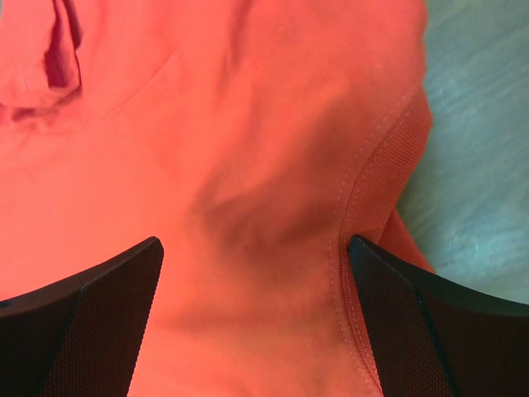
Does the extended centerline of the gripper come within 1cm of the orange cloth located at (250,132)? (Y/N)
N.
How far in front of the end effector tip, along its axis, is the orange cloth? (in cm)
5.2cm.
